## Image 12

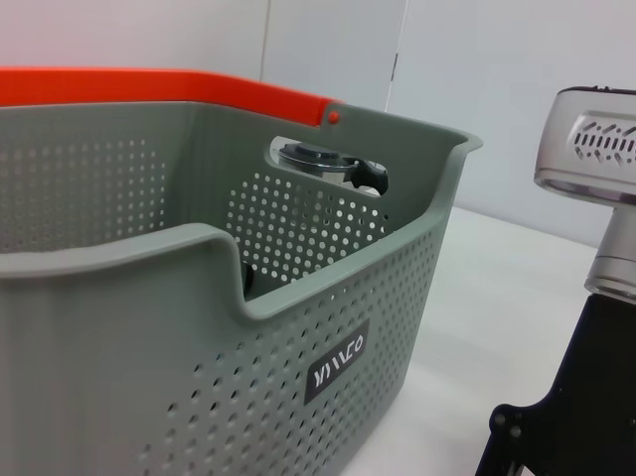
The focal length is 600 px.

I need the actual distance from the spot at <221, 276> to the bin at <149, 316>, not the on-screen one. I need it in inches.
1.0
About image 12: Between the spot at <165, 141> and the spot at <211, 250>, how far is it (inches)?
13.2
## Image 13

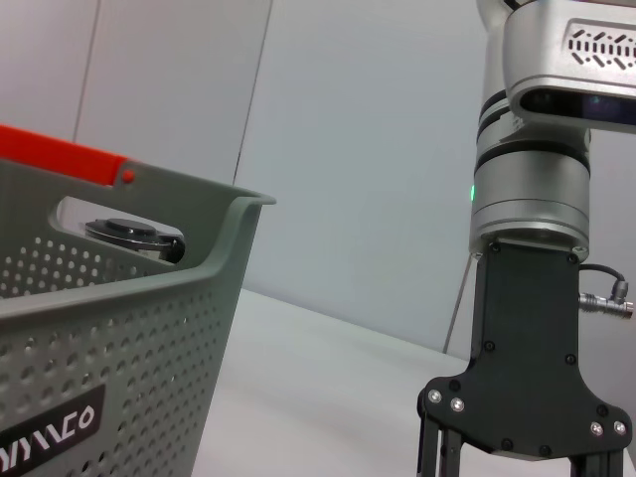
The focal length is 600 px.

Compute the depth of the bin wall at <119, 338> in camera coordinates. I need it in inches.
9.6
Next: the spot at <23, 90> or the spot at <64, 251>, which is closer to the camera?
spot at <64, 251>
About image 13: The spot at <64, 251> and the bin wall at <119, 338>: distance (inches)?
8.6
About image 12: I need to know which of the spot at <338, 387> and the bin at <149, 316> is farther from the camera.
spot at <338, 387>
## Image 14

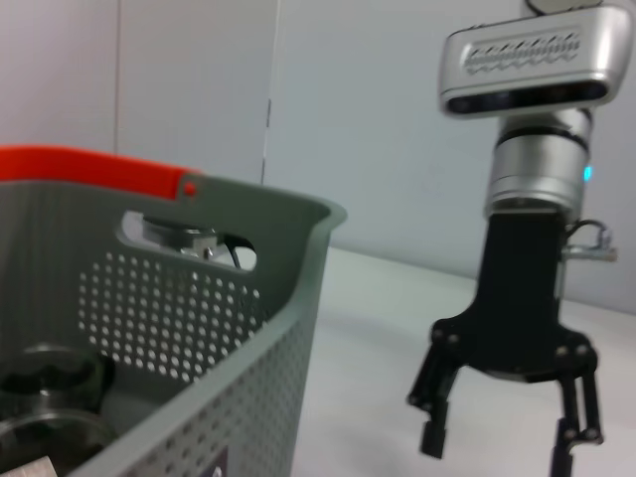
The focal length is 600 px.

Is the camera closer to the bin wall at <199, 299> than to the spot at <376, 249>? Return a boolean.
true
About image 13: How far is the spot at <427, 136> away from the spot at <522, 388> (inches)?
25.7
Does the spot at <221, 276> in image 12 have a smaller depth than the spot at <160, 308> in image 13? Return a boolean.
true
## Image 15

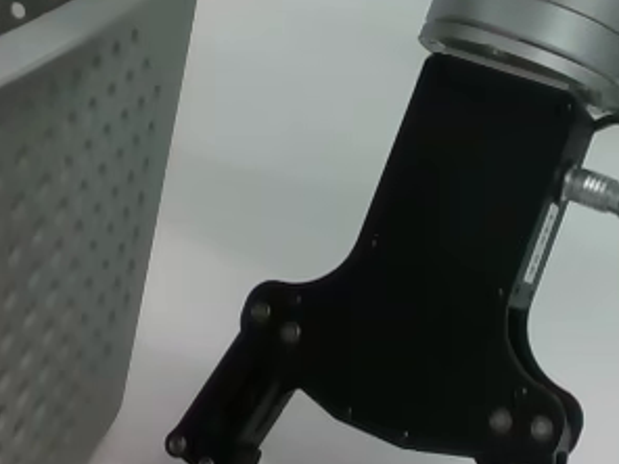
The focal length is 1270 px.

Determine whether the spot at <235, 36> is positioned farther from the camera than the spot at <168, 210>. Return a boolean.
true
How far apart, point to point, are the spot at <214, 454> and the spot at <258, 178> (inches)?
9.5
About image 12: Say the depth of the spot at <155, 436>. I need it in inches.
7.6
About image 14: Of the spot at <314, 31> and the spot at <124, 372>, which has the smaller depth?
spot at <124, 372>
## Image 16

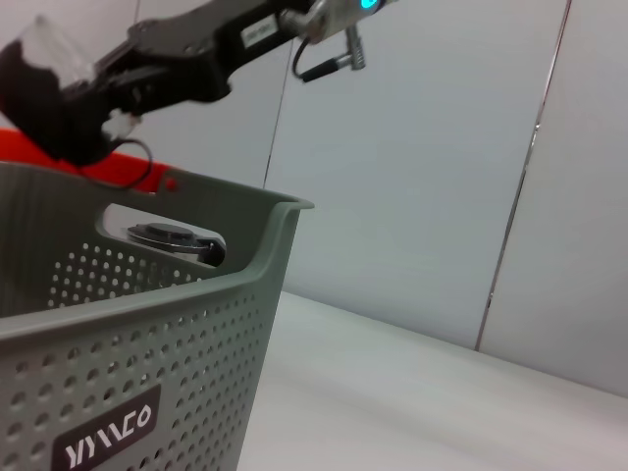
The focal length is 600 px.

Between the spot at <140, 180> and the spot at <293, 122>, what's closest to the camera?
spot at <140, 180>
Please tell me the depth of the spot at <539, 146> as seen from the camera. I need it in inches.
31.7
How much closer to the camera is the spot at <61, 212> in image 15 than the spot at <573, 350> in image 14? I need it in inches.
2.2
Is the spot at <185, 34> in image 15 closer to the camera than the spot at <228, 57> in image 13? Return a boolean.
true
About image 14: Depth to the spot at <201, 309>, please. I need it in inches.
17.1
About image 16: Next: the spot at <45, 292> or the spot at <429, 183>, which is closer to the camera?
spot at <45, 292>
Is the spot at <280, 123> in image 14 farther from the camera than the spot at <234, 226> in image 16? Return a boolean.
true
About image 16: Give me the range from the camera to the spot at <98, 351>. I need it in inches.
8.3
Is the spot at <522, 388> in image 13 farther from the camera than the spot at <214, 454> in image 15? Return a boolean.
false
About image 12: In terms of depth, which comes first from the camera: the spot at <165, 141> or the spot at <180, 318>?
spot at <180, 318>
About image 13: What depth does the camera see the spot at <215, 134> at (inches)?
33.8
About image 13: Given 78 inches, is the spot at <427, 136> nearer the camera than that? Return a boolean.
true
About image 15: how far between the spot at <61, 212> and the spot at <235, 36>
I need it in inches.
17.4
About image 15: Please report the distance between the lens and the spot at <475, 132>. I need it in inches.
11.5
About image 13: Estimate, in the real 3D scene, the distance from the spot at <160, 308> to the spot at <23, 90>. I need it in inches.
14.2
